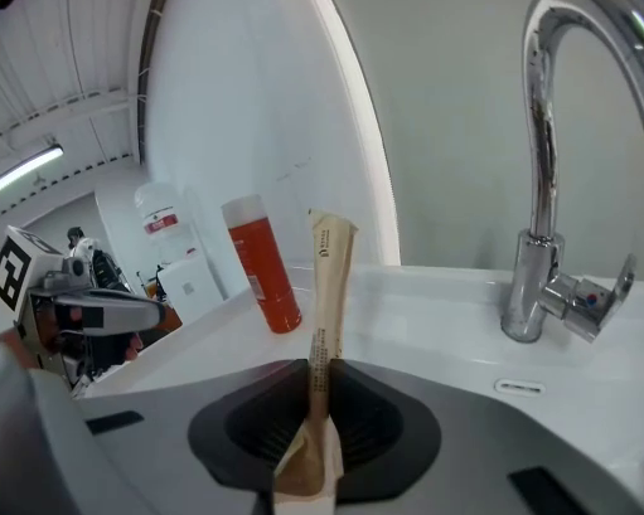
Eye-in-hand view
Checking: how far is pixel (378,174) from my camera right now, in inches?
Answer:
14.2 in
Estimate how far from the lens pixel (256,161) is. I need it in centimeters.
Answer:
41.8 cm
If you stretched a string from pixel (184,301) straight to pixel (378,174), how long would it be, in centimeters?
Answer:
113.7 cm
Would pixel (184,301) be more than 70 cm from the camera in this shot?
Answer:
Yep
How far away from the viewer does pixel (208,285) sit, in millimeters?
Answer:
1061 mm
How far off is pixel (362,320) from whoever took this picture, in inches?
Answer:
10.5 in
